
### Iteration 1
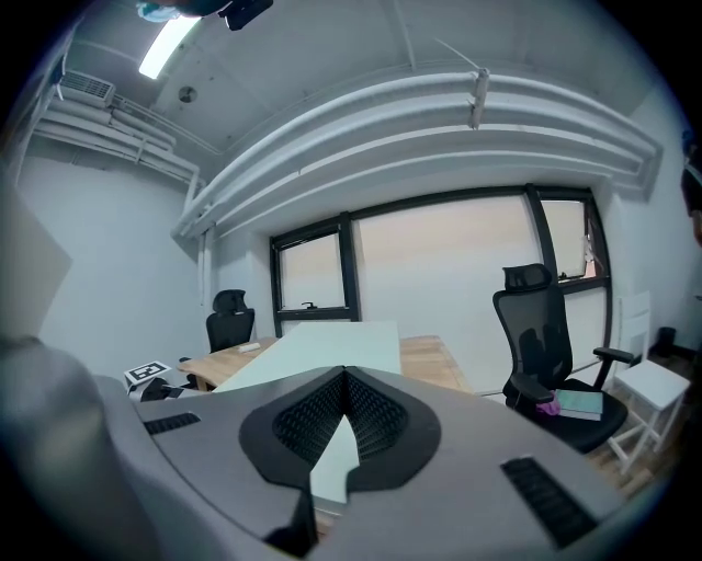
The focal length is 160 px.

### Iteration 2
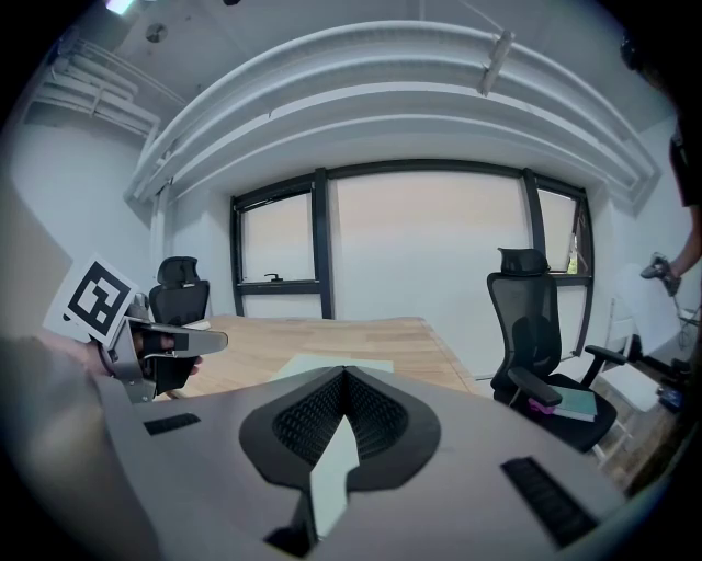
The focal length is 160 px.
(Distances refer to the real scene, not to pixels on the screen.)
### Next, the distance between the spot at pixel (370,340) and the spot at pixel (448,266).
around 78.9 cm

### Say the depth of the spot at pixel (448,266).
around 100.2 cm

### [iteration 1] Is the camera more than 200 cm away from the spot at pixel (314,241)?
no

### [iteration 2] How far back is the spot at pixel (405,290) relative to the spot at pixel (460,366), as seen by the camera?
around 72.7 cm

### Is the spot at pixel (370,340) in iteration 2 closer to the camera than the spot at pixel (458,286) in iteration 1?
yes

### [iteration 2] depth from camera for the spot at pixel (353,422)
around 9.2 cm

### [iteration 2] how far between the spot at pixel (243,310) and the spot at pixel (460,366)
around 155.6 cm

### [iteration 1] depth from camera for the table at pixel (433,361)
around 55.3 cm

